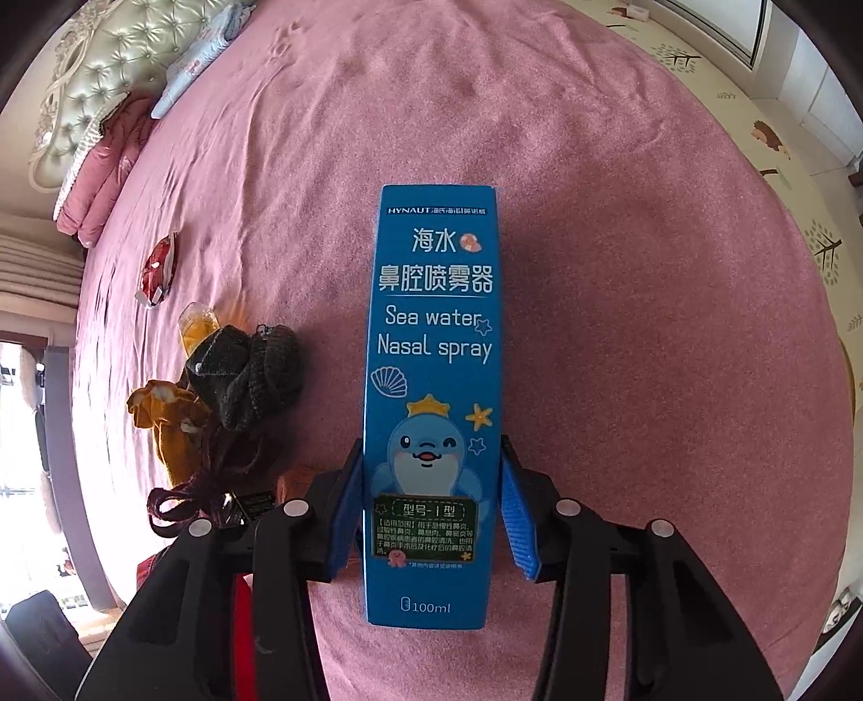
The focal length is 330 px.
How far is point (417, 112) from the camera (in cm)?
18.1
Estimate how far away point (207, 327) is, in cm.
22.5
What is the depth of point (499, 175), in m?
0.158
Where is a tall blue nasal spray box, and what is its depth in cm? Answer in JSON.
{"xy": [432, 358], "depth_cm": 10.9}
